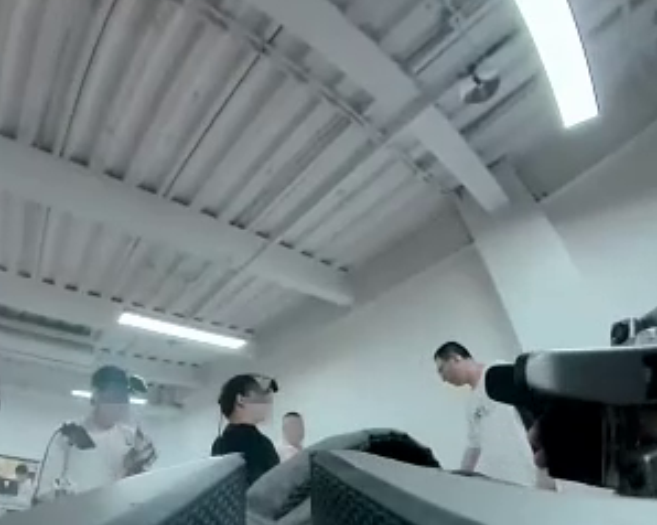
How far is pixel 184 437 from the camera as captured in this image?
464.5 centimetres

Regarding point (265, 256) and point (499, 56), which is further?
point (265, 256)

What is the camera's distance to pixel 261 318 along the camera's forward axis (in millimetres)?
4195

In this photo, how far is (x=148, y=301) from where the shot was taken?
3.366 meters

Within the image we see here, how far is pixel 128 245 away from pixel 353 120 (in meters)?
2.112

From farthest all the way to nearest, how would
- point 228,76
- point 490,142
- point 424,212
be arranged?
point 424,212 → point 490,142 → point 228,76

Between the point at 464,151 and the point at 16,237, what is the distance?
353.9cm

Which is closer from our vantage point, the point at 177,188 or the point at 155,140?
the point at 155,140

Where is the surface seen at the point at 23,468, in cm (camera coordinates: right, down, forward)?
(-424.1, 291.2, 301.6)

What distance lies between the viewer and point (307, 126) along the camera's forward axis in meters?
2.069

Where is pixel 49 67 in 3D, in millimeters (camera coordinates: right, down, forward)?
(-1453, -1099, 1294)

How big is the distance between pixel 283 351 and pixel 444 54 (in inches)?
135.05

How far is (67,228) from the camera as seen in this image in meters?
2.247

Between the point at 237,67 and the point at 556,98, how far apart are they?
164.5 centimetres

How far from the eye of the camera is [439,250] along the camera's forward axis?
300.8cm

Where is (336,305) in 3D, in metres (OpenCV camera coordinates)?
(0.090, 0.475, 3.677)

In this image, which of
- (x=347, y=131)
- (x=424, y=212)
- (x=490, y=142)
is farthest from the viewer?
(x=424, y=212)

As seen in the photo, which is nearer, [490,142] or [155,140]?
[155,140]

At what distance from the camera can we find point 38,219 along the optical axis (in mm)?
2085

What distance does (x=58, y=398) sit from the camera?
3778mm

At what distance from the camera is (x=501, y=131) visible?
93.10 inches

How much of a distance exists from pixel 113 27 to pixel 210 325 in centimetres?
350.7

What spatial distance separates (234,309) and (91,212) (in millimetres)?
2281
